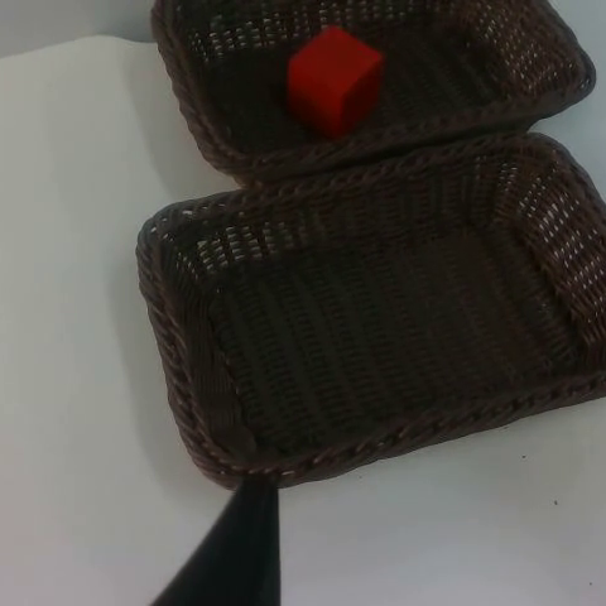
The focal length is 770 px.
Measured side to side, is the red cube near (335, 78) larger than 5.1 centimeters?
a) No
b) Yes
b
What is the distance between the camera and the red cube near (335, 78)?
a) 54.0 centimeters
b) 36.3 centimeters
a
